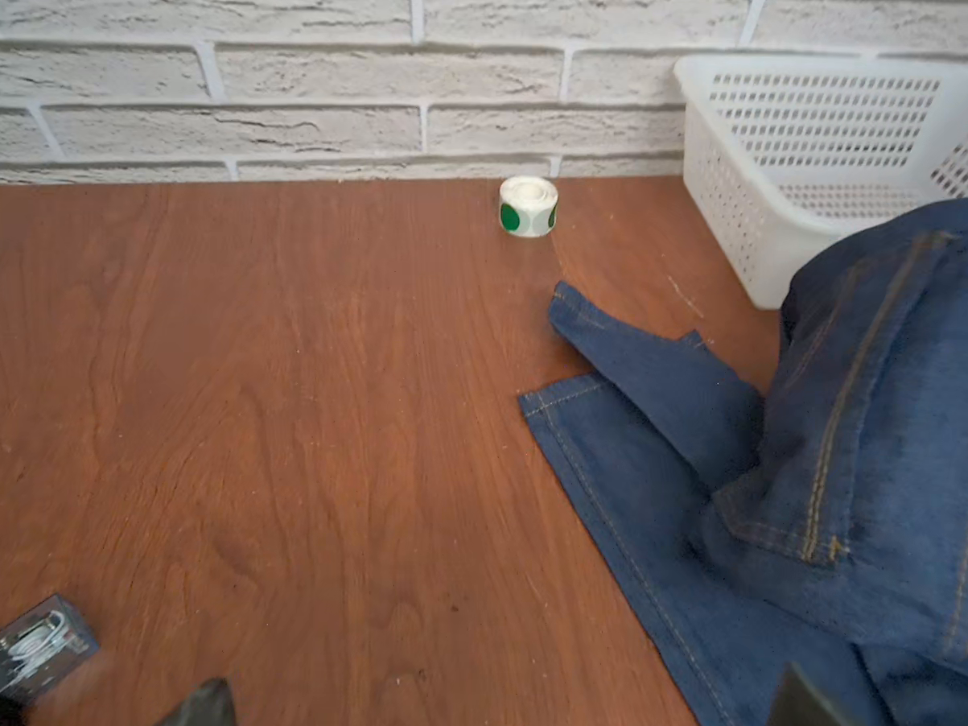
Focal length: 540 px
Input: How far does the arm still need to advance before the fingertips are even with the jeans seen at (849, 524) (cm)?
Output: 13.1
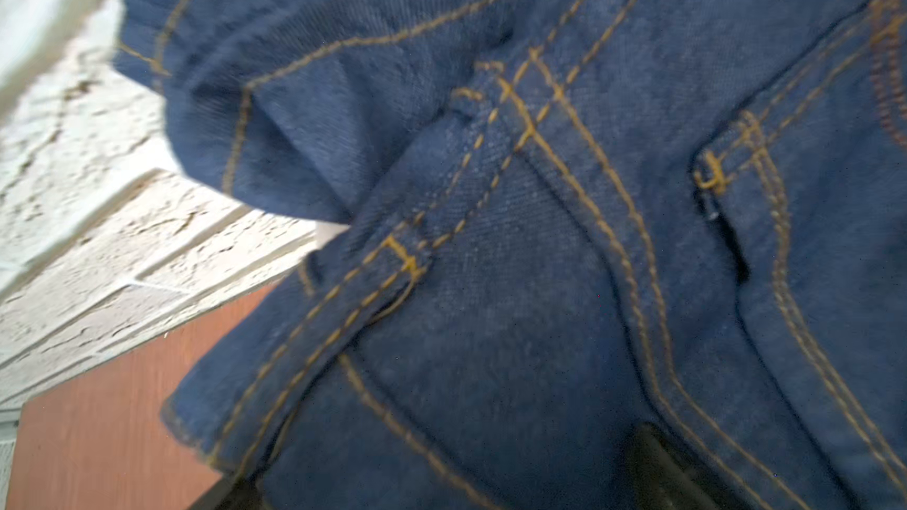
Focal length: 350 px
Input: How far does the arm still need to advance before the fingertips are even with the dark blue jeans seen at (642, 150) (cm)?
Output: 2.1
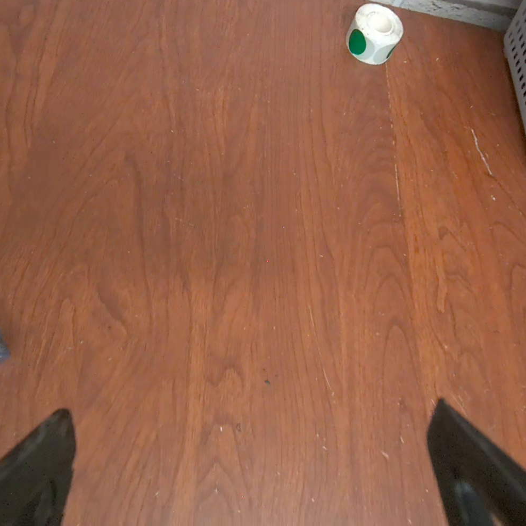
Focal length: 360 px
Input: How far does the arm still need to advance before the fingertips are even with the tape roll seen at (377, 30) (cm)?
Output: 36.4
